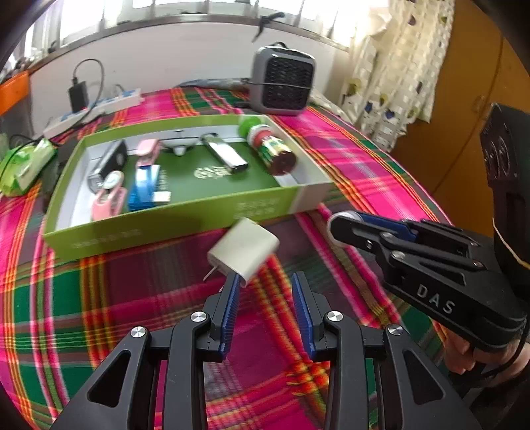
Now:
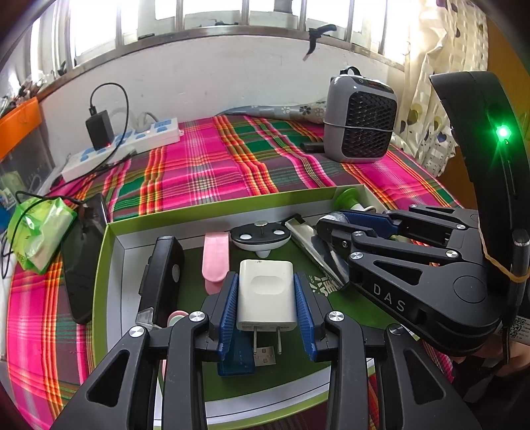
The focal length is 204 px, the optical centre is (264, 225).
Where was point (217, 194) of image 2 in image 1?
hidden
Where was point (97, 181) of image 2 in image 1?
[73, 134]
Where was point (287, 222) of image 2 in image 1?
[204, 136]
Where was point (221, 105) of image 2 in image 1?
[178, 79]
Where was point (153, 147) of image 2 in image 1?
[118, 109]
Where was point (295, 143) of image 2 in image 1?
[230, 103]
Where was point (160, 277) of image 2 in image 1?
[110, 155]
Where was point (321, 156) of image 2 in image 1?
[248, 109]
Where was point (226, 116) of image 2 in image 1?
[180, 88]
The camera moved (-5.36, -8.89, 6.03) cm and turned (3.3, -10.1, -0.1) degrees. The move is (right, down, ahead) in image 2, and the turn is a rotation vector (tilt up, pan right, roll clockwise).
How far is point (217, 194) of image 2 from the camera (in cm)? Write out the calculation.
Same point in image 1: hidden, so can't triangulate
Estimated depth ≈ 21.5 cm
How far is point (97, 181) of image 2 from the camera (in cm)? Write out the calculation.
Same point in image 1: (73, 134)
Lens distortion: too large to triangulate
Estimated depth ≈ 23.7 cm
